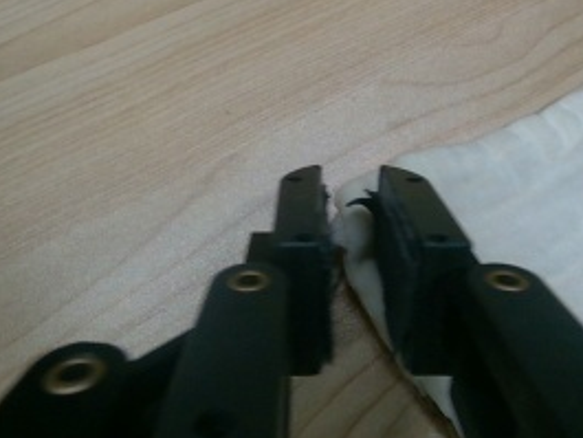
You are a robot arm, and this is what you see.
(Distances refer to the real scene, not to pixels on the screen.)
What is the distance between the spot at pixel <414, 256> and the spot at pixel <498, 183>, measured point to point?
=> 52 mm.
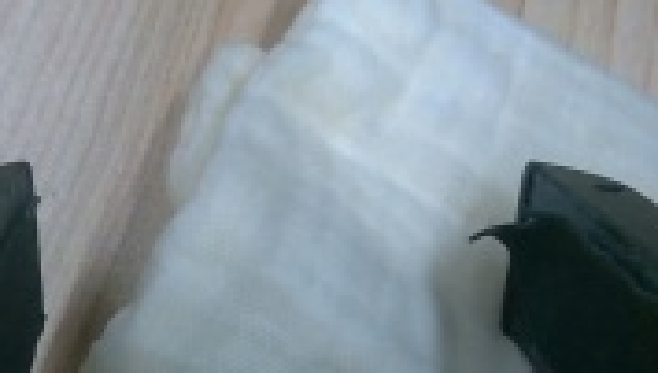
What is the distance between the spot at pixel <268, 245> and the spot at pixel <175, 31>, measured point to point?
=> 38 mm.
